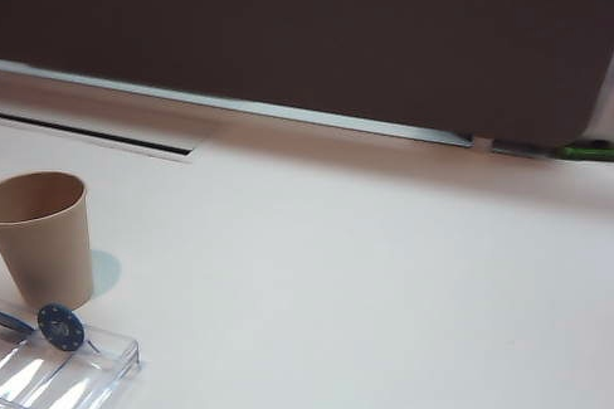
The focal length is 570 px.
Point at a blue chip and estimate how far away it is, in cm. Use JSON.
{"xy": [62, 327], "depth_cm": 40.3}
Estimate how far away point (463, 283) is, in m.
0.483
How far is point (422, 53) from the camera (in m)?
0.625
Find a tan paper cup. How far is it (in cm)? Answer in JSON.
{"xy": [44, 262], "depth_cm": 42.8}
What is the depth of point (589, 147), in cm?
66.4
